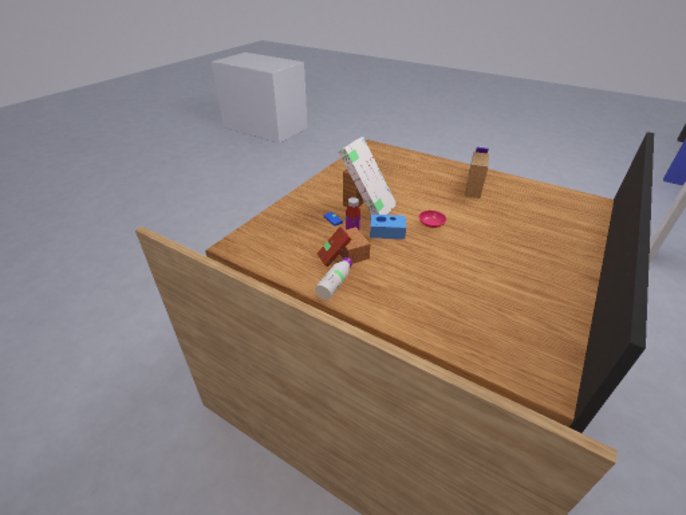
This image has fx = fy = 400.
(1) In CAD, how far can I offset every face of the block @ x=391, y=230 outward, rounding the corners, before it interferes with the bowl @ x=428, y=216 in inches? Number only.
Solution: 2
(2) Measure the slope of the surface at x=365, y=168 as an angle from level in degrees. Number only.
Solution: 56
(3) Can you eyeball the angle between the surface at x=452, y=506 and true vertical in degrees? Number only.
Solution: 0
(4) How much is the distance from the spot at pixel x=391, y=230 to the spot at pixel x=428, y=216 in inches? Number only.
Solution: 7
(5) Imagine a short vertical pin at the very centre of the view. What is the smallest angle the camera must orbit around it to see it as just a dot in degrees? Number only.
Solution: 51
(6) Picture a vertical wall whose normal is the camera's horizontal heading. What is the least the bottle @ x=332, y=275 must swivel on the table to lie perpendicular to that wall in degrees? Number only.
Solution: 27
